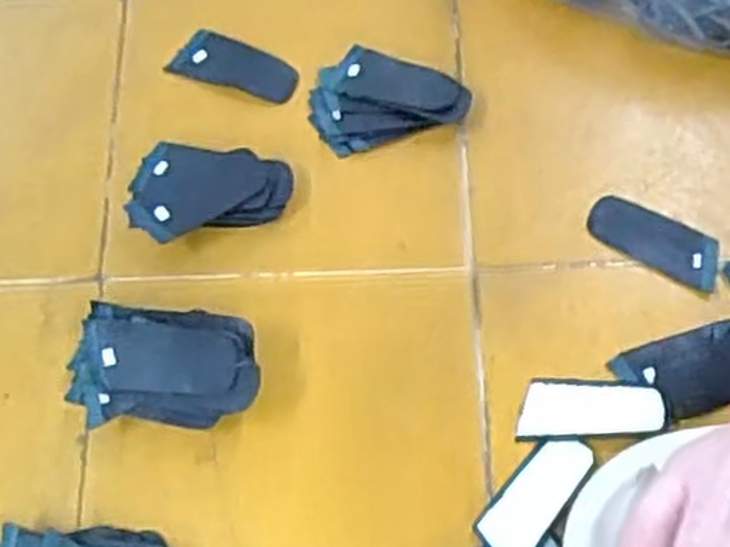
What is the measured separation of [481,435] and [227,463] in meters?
0.127

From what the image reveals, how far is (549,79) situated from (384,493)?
259mm

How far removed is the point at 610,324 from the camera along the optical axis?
515 millimetres

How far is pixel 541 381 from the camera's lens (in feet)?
1.653

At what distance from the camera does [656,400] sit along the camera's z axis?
0.492 metres

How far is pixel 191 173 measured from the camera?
1.764ft

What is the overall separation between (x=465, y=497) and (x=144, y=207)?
22.5 centimetres

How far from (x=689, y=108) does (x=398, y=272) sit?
197 mm

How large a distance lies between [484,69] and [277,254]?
6.47 inches

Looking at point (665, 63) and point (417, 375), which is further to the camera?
point (665, 63)

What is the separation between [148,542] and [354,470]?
0.102 m

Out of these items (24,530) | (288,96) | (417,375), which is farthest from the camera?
(288,96)

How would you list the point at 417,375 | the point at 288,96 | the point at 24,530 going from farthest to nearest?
the point at 288,96 > the point at 417,375 > the point at 24,530

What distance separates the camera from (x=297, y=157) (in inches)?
21.90

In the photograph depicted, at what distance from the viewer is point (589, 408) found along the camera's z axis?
49.5 centimetres

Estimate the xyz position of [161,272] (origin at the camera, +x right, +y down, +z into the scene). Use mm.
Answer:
(-108, 0, 534)

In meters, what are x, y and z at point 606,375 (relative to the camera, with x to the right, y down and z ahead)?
(0.123, 0.052, 0.503)

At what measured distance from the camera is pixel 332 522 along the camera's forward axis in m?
0.480

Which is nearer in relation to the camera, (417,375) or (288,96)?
(417,375)

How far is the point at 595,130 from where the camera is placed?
56.2cm

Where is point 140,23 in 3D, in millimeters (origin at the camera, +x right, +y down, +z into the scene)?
(-132, -148, 591)

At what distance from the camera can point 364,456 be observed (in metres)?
0.495

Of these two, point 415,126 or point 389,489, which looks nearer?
point 389,489
